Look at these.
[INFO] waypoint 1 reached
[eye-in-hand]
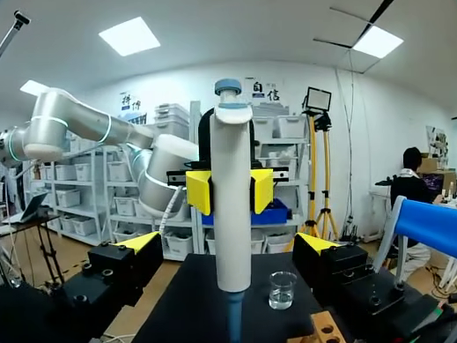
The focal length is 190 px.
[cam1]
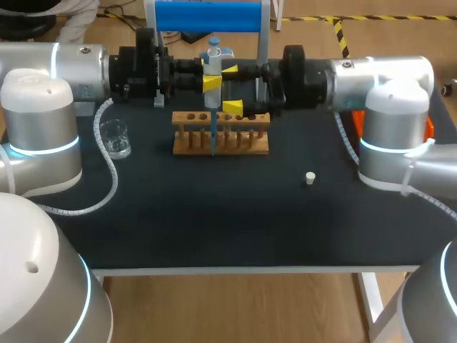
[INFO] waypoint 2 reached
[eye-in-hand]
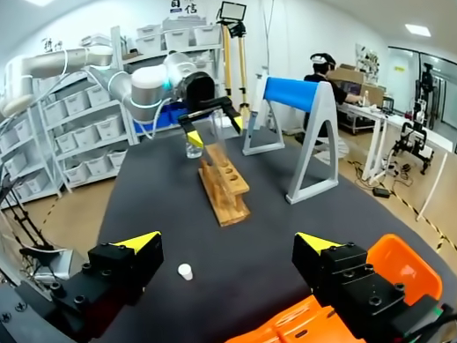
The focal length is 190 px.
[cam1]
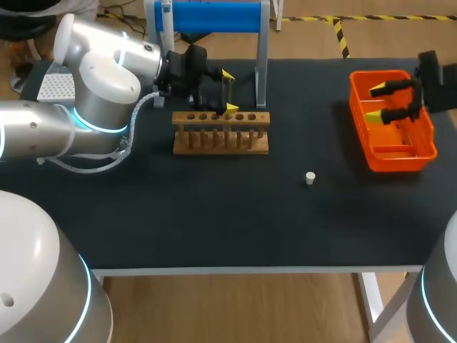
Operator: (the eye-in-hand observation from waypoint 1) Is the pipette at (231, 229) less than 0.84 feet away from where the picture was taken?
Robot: Yes.
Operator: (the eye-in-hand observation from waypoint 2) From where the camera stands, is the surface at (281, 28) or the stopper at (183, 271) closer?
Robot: The stopper at (183, 271).
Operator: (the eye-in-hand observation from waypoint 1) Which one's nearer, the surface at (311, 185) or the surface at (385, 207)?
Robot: The surface at (311, 185).
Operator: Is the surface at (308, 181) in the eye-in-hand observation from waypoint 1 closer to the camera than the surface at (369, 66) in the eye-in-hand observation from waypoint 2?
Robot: Yes.
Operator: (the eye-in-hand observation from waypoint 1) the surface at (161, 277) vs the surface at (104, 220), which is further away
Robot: The surface at (104, 220).
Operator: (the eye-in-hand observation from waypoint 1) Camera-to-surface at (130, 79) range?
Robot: 8.1 feet.
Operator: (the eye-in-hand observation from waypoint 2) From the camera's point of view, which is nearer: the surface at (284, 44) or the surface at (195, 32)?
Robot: The surface at (195, 32).
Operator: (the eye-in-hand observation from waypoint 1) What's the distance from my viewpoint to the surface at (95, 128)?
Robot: 1.5 feet.
